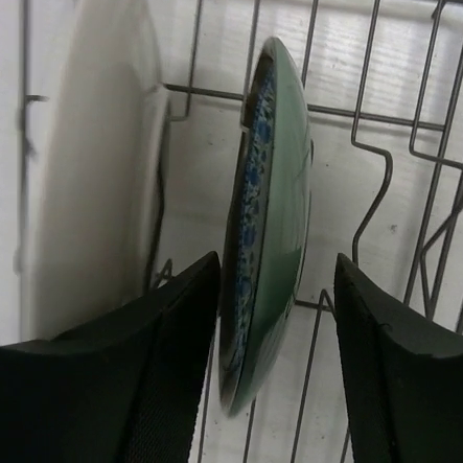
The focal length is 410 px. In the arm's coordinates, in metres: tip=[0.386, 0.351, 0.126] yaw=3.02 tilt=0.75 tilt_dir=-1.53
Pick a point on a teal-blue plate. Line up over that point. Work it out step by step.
Teal-blue plate: pixel (272, 202)
Where the gripper would land: (275, 263)
Offset right in the image ≈ 0.004 m
Offset up in the image ≈ 0.026 m
Image right, in the arm's axes = (cos(yaw), sin(yaw)) = (cos(3.02), sin(3.02)) = (-0.993, 0.121)
Image up, in the arm's axes = (-sin(yaw), cos(yaw)) = (-0.121, -0.993)
Move = offset right * image right + offset up * image up = 0.004 * (-0.993, 0.121) + 0.026 * (-0.121, -0.993) = (-0.007, -0.025) m
New position = tip + move = (0.386, 0.351) + (-0.007, -0.025) = (0.379, 0.326) m
Length of the move = sqrt((-0.007)^2 + (-0.025)^2) = 0.026 m
Already lined up (within 0.02 m)? 0.026 >= 0.02, so no
